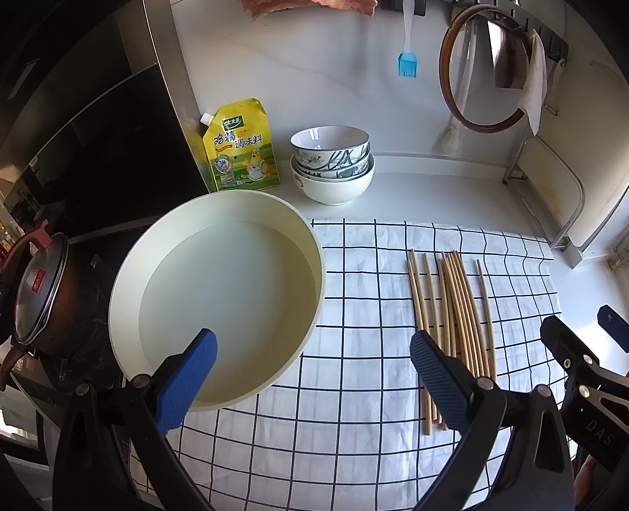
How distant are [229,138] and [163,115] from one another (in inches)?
5.32

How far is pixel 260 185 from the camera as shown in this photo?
1.463ft

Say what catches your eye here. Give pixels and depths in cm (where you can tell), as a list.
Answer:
- round cream basin [220,291]: 29.8 cm
- dark pot [42,291]
- yellow seasoning pouch [241,145]: 39.6 cm

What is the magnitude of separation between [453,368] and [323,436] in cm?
21.2

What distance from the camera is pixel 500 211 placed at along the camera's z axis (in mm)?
395

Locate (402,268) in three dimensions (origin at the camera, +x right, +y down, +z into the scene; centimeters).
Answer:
(12.6, 1.8, 32.8)

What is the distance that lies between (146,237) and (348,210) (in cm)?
33.1

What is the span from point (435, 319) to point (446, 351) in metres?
0.04

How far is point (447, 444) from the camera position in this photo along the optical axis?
0.18 metres

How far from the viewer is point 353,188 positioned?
13.73 inches

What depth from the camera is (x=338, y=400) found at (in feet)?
0.77

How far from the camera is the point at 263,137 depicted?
0.39 metres

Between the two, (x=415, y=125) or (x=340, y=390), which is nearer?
(x=340, y=390)

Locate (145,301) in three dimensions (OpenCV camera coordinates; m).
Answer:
(-0.253, 0.067, 0.294)

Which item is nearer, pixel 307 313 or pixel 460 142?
pixel 307 313

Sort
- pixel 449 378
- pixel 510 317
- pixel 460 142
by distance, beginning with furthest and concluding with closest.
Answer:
pixel 460 142 → pixel 510 317 → pixel 449 378

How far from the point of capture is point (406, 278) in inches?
12.58

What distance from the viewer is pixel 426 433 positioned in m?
0.20
